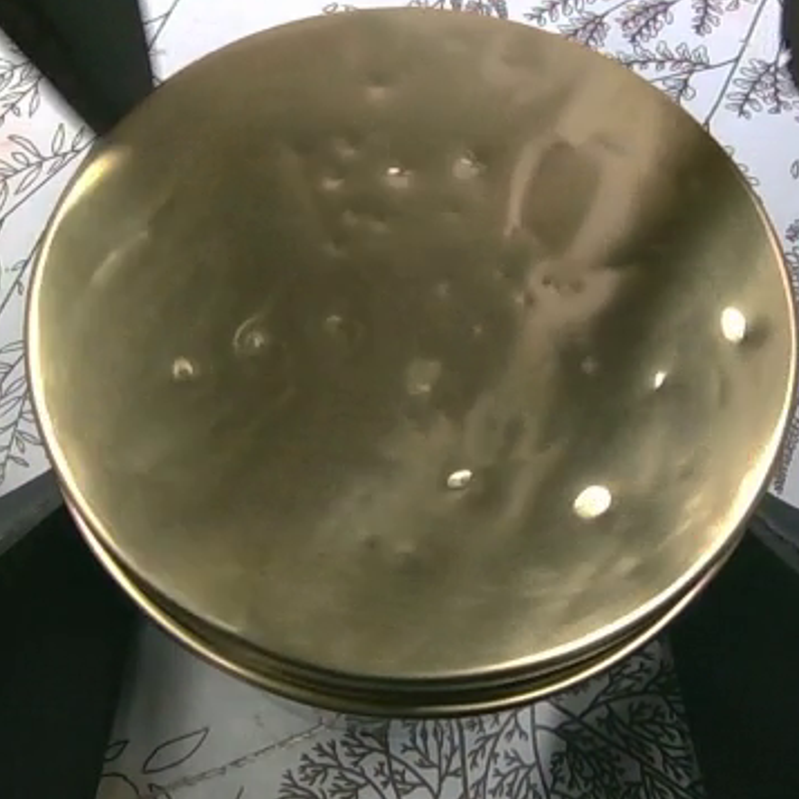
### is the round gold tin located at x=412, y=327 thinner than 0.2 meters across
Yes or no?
Yes

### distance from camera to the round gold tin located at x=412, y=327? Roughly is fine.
9 centimeters

